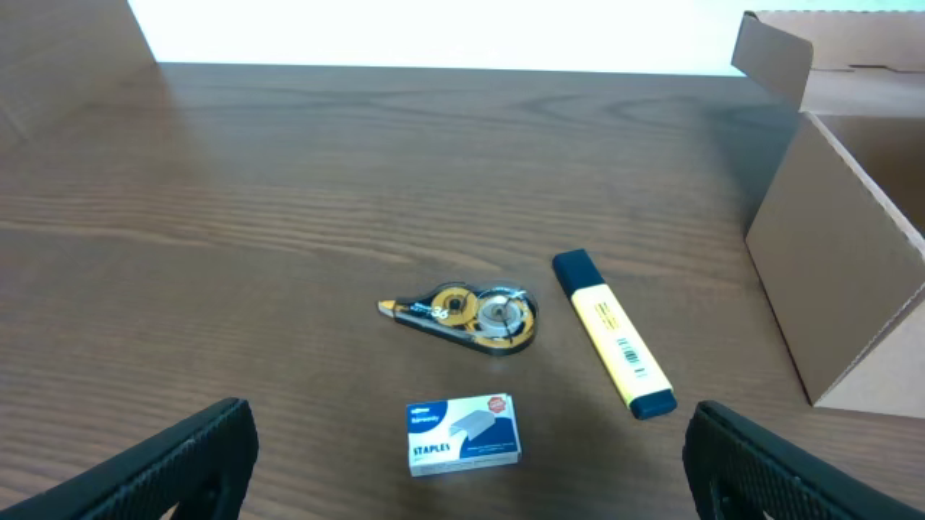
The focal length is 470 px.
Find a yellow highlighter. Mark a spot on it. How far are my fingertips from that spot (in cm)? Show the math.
Where the fingertips would meet: pixel (462, 427), depth ≈ 9.5 cm
Yellow highlighter: pixel (638, 374), depth ≈ 24.3 cm
Forward = object depth - fingertip depth = 24.3 - 9.5 = 14.8 cm
Right of the fingertips ≈ 9.0 cm
Down from the fingertips ≈ 2.5 cm
Straight-line distance = √(forward² + right² + down²) = √(14.8² + 9.0² + 2.5²) = 17.5 cm
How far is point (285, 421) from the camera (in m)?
0.246
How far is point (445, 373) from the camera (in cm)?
26.4
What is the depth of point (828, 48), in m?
0.332
